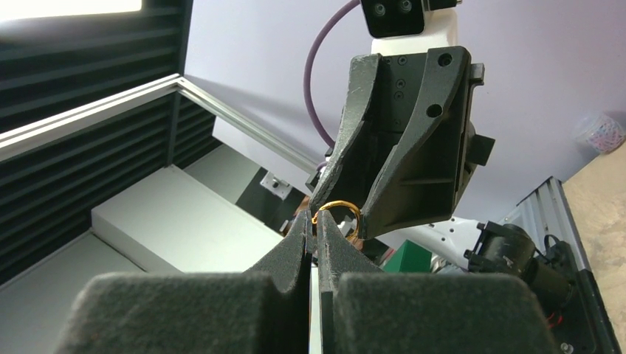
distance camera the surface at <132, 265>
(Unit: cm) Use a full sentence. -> Looking through the camera, the surface at <132, 265> is about 300.0 cm away.
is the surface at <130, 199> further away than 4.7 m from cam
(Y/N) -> N
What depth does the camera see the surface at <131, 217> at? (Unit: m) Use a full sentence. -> Measured from the camera, the surface at <131, 217> is 3.003 m away.
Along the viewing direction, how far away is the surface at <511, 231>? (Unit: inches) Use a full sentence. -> The estimated depth of the surface at <511, 231> from the camera is 17.4 in.
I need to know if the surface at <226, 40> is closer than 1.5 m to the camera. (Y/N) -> Y
